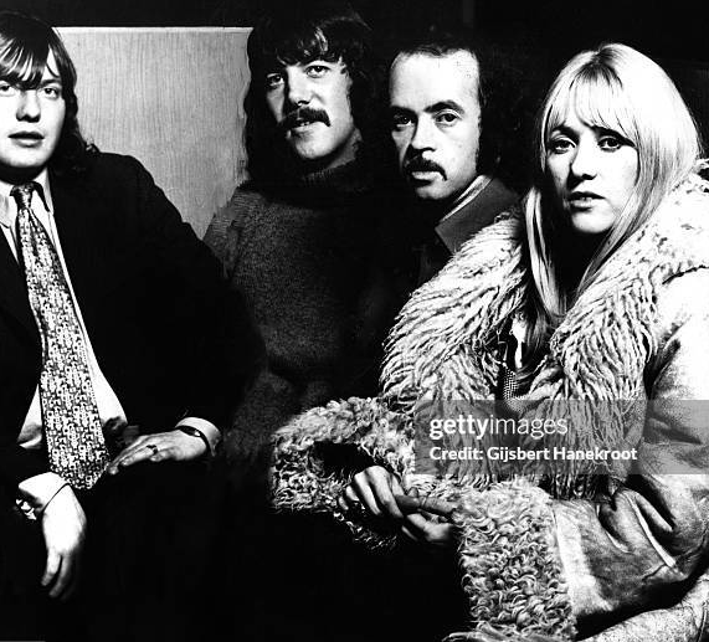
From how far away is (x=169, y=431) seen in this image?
1.92 meters

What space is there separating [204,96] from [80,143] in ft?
0.83

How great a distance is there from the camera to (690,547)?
177 centimetres

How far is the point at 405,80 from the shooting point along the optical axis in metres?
1.89

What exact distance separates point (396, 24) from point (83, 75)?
598 millimetres

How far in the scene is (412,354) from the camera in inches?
74.2

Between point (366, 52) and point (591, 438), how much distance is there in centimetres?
82

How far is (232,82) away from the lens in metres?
1.94

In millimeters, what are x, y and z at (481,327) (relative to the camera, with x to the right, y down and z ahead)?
(233, 11, 1879)

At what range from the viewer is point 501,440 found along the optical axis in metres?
1.86

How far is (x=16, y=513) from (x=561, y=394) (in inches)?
39.9

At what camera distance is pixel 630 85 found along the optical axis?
1801 mm

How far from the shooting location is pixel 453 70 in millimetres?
1879

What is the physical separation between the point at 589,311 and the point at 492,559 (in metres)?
0.46

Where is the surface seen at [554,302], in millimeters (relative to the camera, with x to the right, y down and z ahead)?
(361, -34, 1851)

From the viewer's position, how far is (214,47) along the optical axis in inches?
76.2

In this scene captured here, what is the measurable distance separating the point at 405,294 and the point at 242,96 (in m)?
0.49

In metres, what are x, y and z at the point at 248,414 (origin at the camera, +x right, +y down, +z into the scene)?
(-0.20, 0.18, 1.93)
